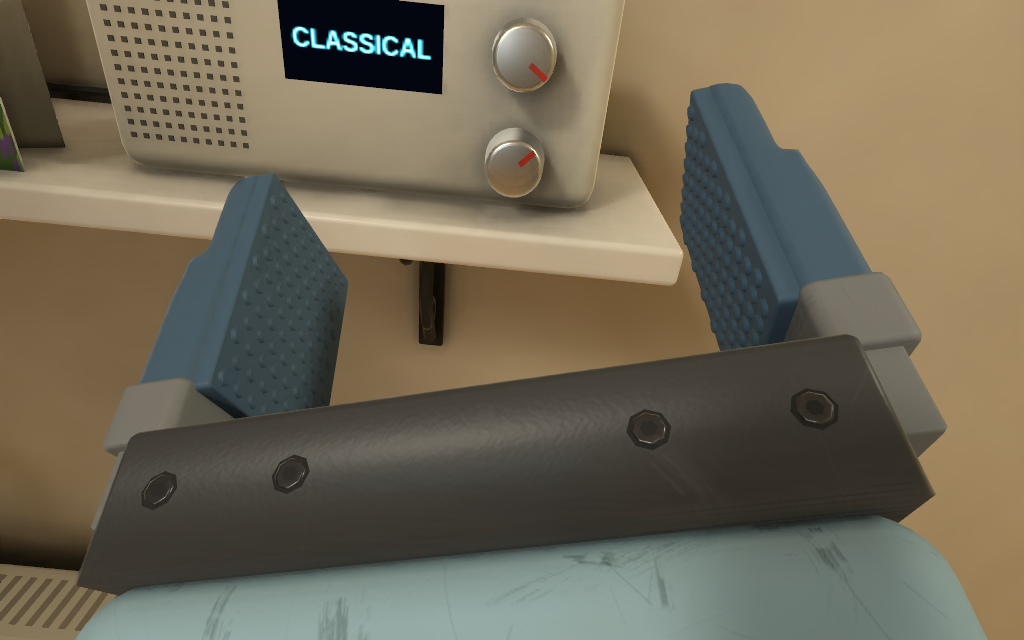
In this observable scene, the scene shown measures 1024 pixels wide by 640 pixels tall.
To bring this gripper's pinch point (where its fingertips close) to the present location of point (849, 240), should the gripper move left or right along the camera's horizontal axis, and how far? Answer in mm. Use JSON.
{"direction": "right", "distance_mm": 53}

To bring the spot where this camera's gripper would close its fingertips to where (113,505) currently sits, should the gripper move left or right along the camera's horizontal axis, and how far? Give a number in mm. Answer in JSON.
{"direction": "left", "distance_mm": 46}

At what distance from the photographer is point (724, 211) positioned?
97mm

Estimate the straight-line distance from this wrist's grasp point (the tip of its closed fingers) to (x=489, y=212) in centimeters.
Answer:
10.4

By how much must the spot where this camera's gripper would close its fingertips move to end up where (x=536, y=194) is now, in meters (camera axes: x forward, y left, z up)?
(0.105, -0.015, 0.025)

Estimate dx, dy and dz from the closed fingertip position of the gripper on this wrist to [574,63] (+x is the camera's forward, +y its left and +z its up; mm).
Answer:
(79, -28, 68)

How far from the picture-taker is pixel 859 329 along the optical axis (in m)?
0.071

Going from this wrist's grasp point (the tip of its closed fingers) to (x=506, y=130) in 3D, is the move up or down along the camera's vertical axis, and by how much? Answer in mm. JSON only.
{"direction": "up", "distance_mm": 46}

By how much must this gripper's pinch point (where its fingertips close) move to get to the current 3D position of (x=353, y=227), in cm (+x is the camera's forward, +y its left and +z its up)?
(8.6, 5.6, 0.8)

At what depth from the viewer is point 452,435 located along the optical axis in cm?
6.7

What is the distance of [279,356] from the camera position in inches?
4.32

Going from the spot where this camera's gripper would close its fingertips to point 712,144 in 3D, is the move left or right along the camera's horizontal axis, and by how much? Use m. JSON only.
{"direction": "right", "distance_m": 0.040}

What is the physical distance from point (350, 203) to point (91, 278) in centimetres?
29.6

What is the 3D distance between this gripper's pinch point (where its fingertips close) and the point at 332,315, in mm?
47

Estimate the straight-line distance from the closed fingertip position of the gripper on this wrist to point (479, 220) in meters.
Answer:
0.095

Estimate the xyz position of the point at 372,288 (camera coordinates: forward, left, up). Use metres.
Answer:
(0.396, 0.099, 0.022)

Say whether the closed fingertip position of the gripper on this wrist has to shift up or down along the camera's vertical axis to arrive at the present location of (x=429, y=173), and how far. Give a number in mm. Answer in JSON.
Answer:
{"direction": "up", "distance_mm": 33}

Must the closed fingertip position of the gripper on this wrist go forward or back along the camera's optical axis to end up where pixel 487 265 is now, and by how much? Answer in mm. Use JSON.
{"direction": "forward", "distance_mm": 91}

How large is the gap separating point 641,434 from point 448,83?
0.186 metres

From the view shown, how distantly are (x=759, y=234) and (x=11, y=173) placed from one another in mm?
274
